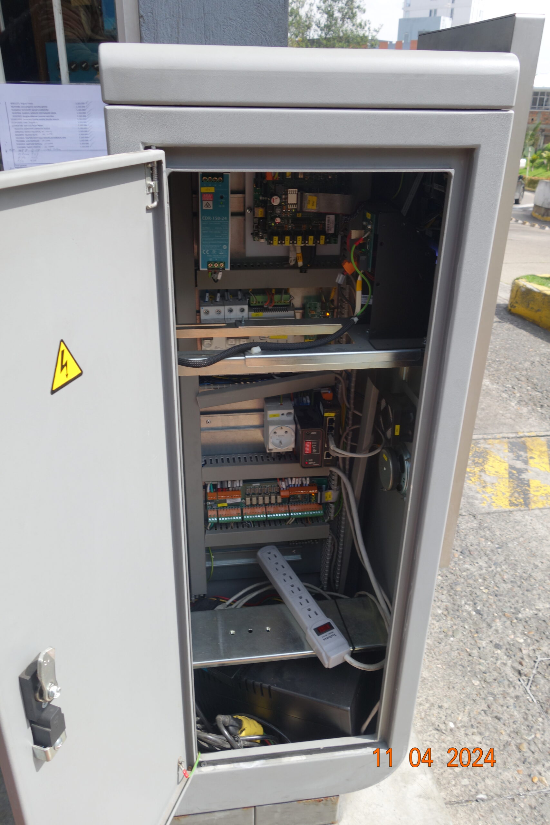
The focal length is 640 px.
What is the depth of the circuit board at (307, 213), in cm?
92.4
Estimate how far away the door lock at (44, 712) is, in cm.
57.3
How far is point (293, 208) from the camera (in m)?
0.90
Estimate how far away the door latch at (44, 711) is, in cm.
57.3
